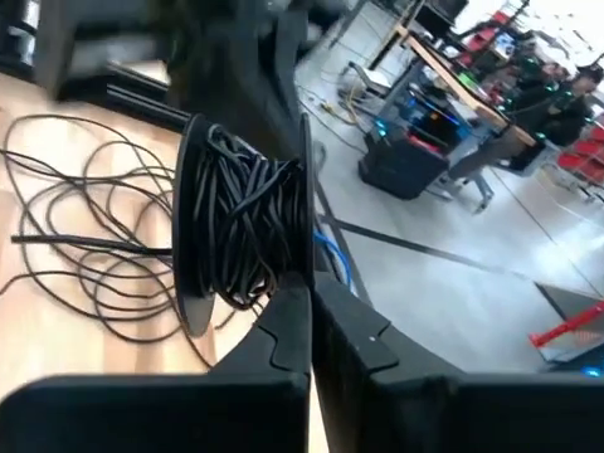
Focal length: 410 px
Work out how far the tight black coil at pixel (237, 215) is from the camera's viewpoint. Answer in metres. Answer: 0.12 meters
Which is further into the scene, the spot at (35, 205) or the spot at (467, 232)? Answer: the spot at (467, 232)
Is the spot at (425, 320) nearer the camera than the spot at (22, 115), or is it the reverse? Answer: the spot at (22, 115)
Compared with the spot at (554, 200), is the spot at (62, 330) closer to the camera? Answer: yes
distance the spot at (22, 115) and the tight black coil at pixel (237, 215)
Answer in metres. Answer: 0.37 meters
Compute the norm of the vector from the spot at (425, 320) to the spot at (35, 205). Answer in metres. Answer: 2.01 meters
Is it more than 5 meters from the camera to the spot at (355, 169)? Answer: no
